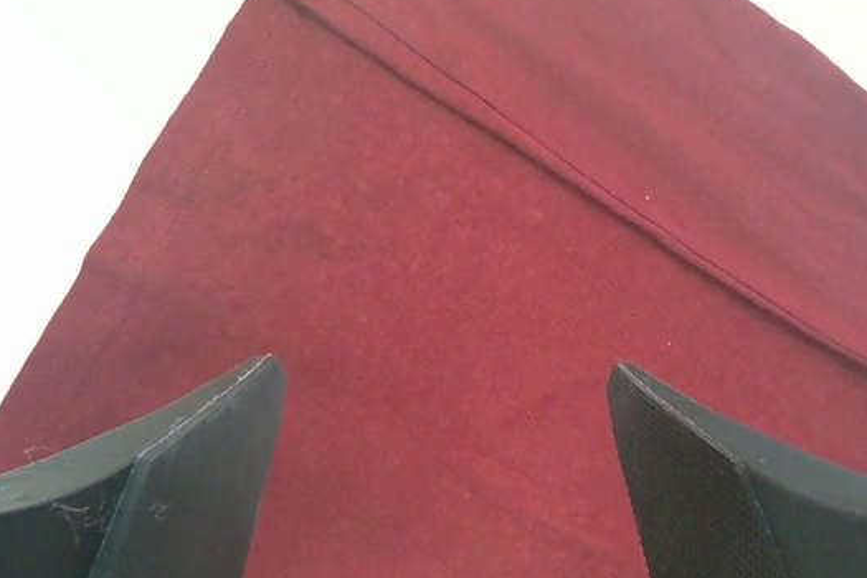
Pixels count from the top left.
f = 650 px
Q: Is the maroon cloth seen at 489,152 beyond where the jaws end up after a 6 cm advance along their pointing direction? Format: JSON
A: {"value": true}
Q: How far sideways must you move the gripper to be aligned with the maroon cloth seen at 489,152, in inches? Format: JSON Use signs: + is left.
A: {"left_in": -0.7}
